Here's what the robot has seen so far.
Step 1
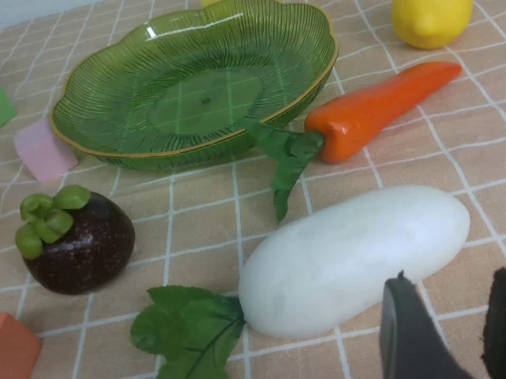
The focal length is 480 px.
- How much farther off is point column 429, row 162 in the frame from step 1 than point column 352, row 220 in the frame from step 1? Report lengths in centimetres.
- 8.8 centimetres.
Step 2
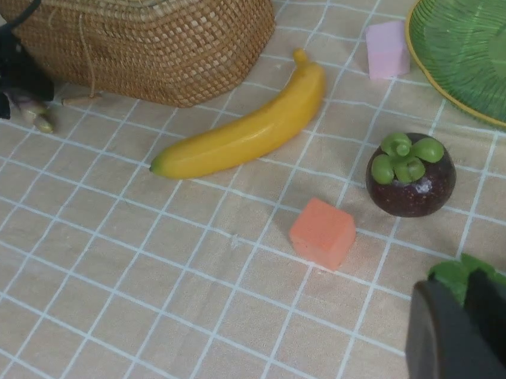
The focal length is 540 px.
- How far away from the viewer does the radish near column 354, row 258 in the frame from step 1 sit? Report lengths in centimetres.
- 21.5 centimetres.
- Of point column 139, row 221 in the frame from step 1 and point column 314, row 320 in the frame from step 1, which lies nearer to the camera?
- Point column 314, row 320 in the frame from step 1.
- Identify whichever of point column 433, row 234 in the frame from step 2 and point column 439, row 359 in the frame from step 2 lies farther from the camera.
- Point column 433, row 234 in the frame from step 2.
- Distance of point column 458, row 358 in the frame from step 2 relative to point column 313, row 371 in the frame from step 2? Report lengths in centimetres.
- 31.2 centimetres.
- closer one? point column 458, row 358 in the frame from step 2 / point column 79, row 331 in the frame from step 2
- Point column 458, row 358 in the frame from step 2.
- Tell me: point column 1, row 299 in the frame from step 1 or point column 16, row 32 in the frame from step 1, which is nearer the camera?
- Point column 1, row 299 in the frame from step 1.
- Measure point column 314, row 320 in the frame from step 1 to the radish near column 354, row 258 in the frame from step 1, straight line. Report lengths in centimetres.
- 3.4 centimetres.
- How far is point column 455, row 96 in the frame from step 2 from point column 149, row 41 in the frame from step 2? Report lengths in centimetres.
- 26.3 centimetres.
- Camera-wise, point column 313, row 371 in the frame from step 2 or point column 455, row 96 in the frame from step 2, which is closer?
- Point column 313, row 371 in the frame from step 2.
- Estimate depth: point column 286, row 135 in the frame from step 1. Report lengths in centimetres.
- 31.1 centimetres.
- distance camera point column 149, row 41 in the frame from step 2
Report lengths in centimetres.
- 45.8 centimetres.
